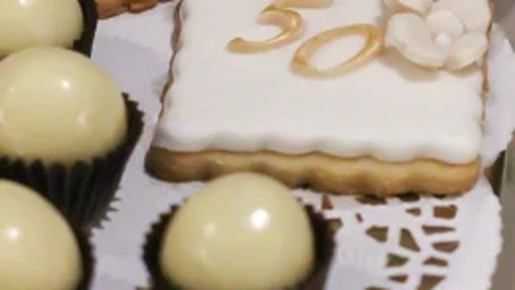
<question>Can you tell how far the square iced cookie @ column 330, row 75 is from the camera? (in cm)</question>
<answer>About 52.8 centimeters</answer>
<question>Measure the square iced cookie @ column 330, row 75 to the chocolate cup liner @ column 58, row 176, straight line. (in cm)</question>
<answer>About 5.7 centimeters</answer>
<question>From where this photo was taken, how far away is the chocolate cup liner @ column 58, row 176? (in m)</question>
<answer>About 0.502 meters</answer>
